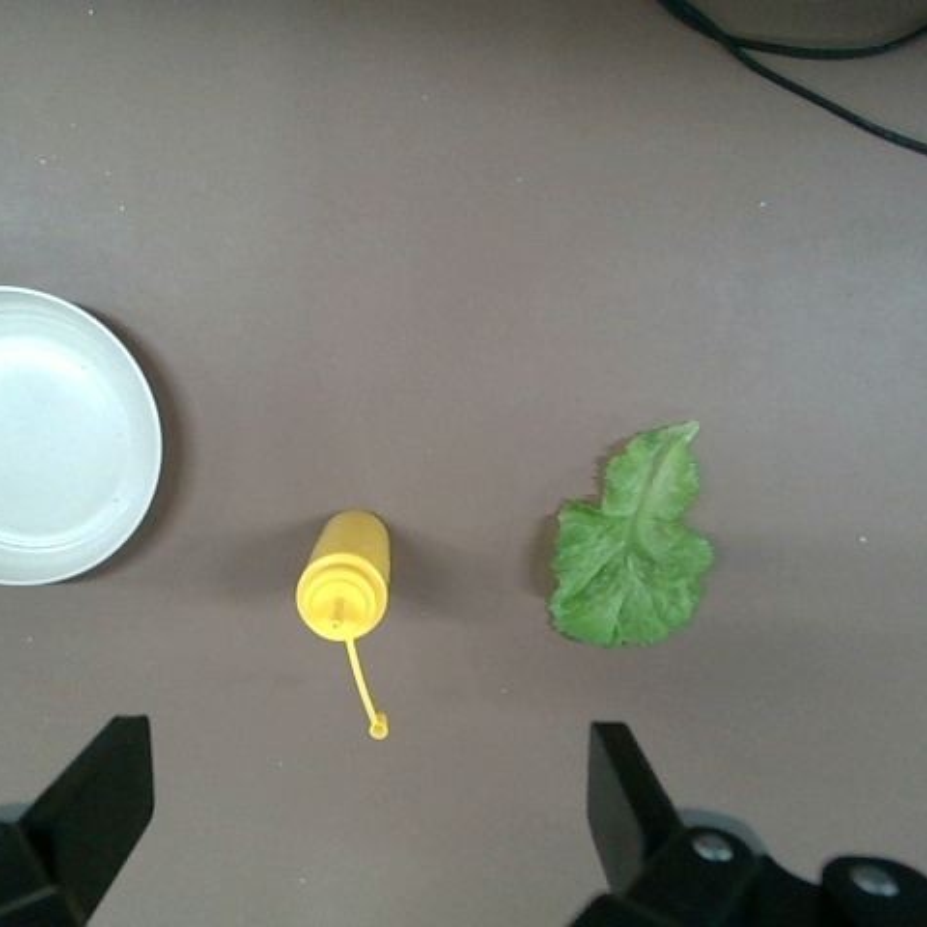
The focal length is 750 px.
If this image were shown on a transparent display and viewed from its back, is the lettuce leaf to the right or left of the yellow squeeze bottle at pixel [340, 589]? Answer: left
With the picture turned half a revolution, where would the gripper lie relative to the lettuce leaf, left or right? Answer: right
